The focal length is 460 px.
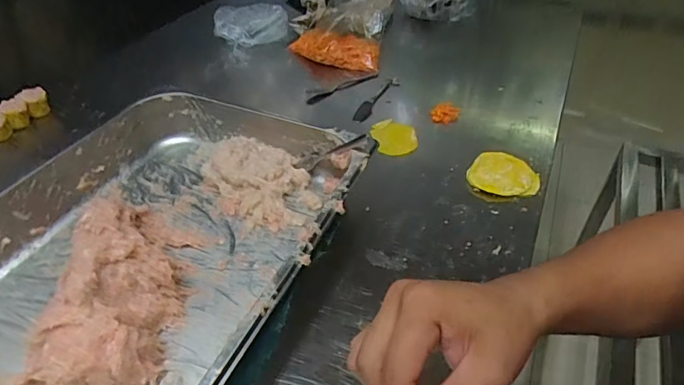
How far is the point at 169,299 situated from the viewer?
42.5 centimetres

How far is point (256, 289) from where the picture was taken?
453 millimetres

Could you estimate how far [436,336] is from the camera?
0.827 feet

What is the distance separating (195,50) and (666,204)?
1.064 meters

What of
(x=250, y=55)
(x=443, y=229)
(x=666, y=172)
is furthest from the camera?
(x=666, y=172)

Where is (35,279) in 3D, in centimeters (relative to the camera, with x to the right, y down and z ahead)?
(-30.7, 8.7, 46.3)

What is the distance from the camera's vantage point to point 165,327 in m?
0.418

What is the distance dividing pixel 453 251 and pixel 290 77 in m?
0.525

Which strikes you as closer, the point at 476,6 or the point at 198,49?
the point at 198,49

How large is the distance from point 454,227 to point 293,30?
0.543m

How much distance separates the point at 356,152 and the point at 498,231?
0.182m

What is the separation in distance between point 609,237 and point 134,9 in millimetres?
1178

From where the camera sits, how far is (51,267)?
475 millimetres

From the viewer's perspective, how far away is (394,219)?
533mm

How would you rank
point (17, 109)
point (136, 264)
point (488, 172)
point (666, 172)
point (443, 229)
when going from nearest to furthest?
point (136, 264)
point (443, 229)
point (488, 172)
point (17, 109)
point (666, 172)

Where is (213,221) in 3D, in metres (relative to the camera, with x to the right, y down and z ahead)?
(-0.145, 0.032, 0.523)

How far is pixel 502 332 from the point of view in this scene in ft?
0.839

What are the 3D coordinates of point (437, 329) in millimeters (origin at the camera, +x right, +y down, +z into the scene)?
(52, 75, 253)

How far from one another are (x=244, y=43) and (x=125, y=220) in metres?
0.498

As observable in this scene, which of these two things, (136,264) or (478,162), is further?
(478,162)

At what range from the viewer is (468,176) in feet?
1.917

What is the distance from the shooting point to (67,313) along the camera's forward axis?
37.1 centimetres
